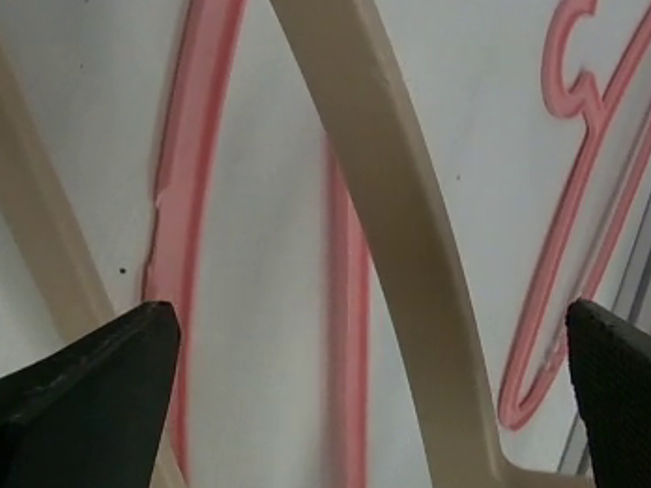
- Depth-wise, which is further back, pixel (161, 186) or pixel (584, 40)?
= pixel (584, 40)
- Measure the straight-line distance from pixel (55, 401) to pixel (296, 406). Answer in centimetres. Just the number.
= 21.7
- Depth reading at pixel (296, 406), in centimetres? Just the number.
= 30.9
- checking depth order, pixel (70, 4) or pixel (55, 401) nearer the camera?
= pixel (55, 401)
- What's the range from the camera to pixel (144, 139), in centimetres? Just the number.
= 21.6
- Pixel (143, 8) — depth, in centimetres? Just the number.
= 20.4
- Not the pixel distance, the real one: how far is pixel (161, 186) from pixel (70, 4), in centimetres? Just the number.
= 5.9
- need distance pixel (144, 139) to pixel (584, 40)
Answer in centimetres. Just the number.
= 33.5
